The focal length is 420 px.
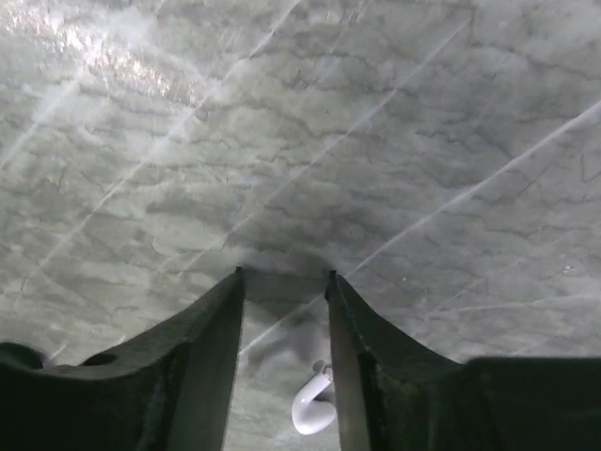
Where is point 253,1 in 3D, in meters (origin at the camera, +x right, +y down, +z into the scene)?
(-0.012, -0.057, 0.107)

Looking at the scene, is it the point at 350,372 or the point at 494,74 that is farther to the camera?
the point at 494,74

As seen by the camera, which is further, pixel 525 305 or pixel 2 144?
pixel 525 305

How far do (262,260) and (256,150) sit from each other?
4.0 centimetres

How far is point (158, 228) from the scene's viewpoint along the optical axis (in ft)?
0.463

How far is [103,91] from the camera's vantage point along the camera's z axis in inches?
4.68

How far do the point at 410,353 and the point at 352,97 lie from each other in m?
0.072

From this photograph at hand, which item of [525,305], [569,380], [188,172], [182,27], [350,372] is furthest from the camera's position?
[525,305]

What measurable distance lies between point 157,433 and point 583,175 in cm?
13.5

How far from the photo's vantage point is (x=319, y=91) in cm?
11.7

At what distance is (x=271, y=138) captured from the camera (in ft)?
0.408

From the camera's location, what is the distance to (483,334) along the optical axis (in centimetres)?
16.1

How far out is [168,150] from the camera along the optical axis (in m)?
0.127

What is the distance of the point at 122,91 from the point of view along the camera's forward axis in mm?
119

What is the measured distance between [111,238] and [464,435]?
5.33 inches

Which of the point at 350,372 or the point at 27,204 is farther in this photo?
the point at 27,204

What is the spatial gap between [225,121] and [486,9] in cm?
7.5

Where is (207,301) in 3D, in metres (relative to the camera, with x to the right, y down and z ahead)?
(-0.026, 0.021, 0.115)

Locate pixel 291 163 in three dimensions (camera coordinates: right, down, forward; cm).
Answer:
(-0.3, -1.9, 12.8)

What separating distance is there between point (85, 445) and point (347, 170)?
99 millimetres

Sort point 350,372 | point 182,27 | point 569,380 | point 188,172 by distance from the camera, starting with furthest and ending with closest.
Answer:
1. point 188,172
2. point 182,27
3. point 350,372
4. point 569,380

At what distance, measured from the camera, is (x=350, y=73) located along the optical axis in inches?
4.52

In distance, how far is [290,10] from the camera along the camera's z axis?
0.108 m
